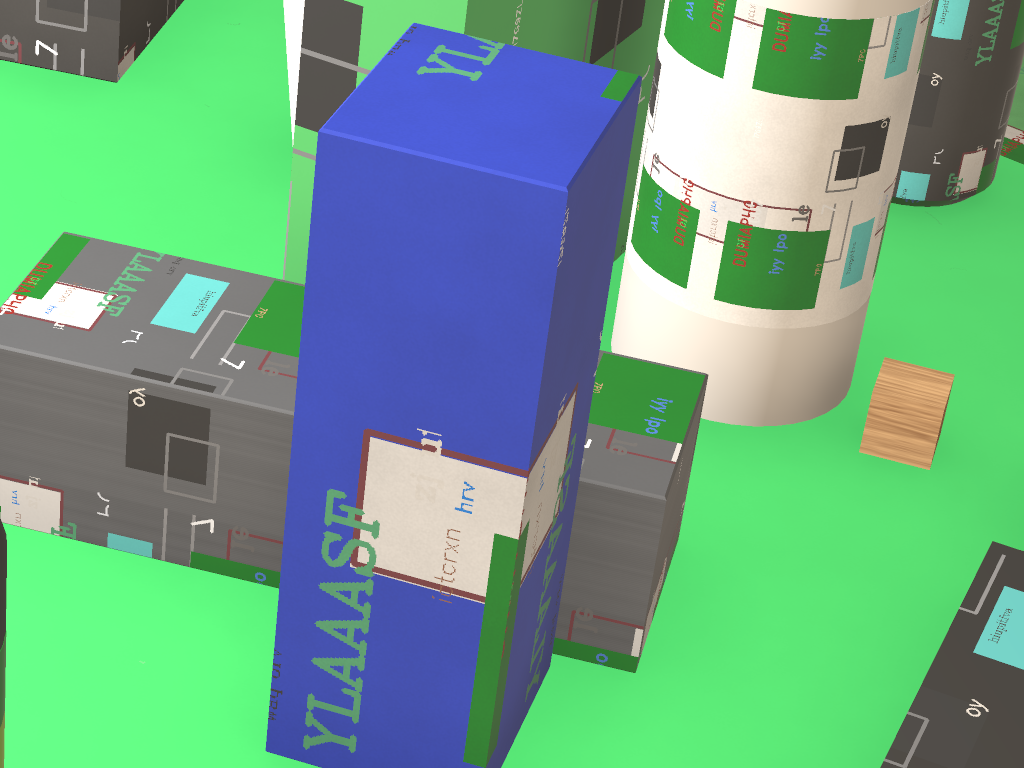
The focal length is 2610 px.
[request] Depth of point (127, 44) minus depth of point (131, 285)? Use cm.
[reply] 26.5
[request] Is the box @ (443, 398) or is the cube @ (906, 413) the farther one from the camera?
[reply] cube
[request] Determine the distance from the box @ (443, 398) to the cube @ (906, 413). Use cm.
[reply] 27.8
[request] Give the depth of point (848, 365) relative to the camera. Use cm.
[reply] 92.0
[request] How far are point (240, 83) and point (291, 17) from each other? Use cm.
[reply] 9.4
